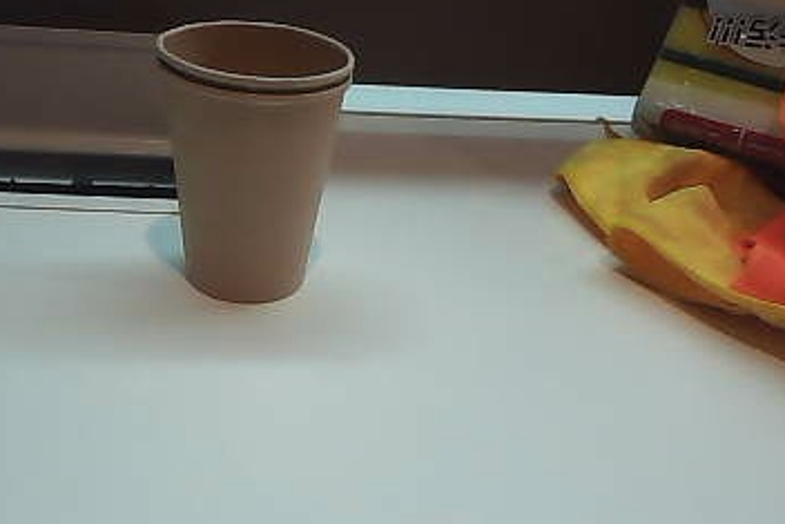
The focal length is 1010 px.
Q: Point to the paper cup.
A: (250, 163)
